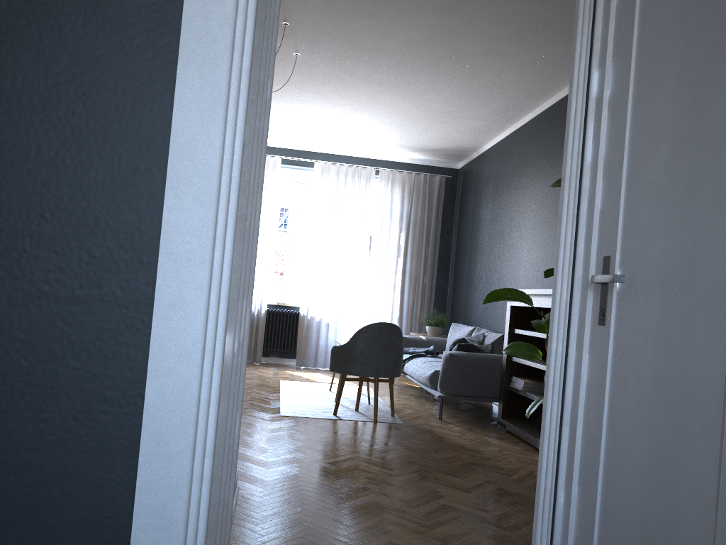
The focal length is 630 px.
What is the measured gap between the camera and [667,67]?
5.55 ft

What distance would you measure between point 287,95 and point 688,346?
5616mm

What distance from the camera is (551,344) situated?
204cm

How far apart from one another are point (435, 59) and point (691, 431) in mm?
4315

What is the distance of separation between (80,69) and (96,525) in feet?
2.25

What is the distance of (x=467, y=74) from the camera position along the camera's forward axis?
5.46 meters

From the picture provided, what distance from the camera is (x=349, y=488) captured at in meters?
3.24

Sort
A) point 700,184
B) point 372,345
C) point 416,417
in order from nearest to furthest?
1. point 700,184
2. point 372,345
3. point 416,417

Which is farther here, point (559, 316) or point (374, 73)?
point (374, 73)

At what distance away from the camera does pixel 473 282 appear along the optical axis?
779cm

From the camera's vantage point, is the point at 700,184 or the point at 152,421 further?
the point at 700,184

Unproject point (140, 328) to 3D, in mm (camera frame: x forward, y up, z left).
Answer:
(958, -71, 339)

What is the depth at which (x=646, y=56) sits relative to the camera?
70.9 inches

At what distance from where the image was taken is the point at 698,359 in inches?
57.4

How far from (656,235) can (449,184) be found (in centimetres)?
738

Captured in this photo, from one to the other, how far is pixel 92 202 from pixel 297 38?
445 cm

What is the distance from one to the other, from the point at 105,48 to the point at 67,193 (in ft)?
0.75

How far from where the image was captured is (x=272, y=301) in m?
8.56

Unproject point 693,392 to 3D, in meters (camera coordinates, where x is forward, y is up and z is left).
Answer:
(1.47, -0.26, -0.77)

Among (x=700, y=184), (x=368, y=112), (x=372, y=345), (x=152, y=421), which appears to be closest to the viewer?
(x=152, y=421)

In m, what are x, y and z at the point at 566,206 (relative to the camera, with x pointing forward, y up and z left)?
(2.05, 0.25, -0.66)

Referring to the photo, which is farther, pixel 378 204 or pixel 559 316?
pixel 378 204

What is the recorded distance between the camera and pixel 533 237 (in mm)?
6033
